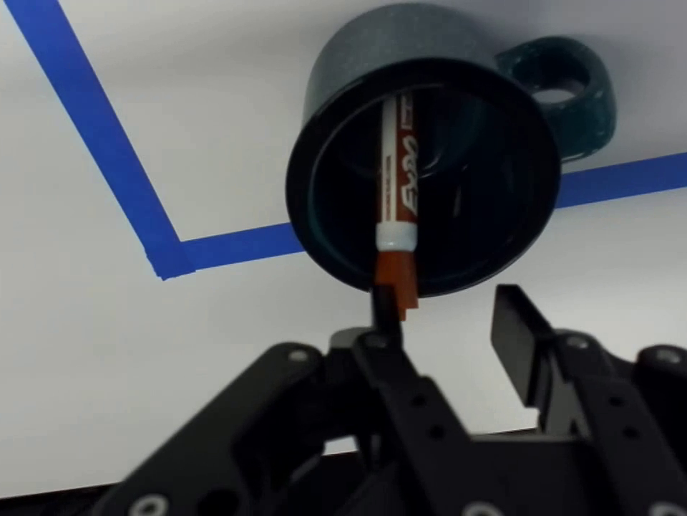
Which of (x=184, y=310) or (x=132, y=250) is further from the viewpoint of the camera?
(x=184, y=310)

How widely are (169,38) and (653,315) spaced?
363 millimetres

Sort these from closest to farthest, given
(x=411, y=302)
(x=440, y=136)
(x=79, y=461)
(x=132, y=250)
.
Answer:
1. (x=411, y=302)
2. (x=440, y=136)
3. (x=132, y=250)
4. (x=79, y=461)

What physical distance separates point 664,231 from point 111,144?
13.14 inches

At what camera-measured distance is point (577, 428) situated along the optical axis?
10.1 centimetres

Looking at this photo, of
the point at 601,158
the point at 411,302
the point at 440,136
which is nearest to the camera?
the point at 411,302

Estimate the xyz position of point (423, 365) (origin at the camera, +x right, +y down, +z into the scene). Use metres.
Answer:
(0.062, 0.083, 0.408)

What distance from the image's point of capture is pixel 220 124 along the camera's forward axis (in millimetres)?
278

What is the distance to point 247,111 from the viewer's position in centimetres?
27.4

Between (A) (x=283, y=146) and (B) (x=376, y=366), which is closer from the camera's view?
(B) (x=376, y=366)

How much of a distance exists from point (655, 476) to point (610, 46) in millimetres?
241

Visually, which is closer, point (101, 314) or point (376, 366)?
point (376, 366)

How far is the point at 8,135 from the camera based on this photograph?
28.0cm

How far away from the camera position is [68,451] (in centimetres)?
47.1

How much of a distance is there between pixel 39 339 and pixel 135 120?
0.199 m

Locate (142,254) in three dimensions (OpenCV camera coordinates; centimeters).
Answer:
(-12.7, -0.2, 33.3)

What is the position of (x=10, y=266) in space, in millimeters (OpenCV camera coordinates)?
(-212, 6, 336)

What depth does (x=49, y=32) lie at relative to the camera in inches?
9.74

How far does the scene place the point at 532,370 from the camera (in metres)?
0.139

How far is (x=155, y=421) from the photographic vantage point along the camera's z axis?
44.7cm

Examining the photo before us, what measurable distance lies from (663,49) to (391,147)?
15.4 cm

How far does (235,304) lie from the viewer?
0.362 metres

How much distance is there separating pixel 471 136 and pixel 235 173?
5.13 inches
